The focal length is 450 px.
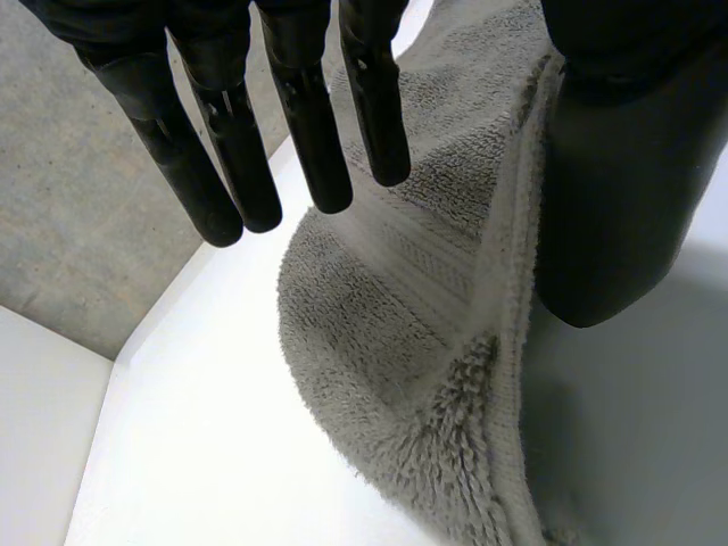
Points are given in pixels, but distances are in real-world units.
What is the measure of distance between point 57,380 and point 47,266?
0.168 m

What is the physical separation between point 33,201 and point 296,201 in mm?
386

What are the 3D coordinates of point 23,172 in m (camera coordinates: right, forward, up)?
(-0.450, 0.582, 0.138)

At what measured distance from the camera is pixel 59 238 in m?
0.617

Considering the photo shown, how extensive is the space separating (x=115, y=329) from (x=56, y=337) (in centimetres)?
7.5

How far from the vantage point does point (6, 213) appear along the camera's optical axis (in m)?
0.587

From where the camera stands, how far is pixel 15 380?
51.5 cm

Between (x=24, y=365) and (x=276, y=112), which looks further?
(x=276, y=112)

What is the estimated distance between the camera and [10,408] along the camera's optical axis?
1.575 ft

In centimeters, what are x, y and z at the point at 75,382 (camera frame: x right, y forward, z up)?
(-37.6, 57.5, -13.8)

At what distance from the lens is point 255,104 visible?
0.671 m

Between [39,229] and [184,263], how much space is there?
19.2 centimetres

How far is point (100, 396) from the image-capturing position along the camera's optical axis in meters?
0.583

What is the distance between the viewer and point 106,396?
581 millimetres

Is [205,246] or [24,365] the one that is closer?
[24,365]

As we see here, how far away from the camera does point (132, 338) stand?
0.659m

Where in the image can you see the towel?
(399,319)
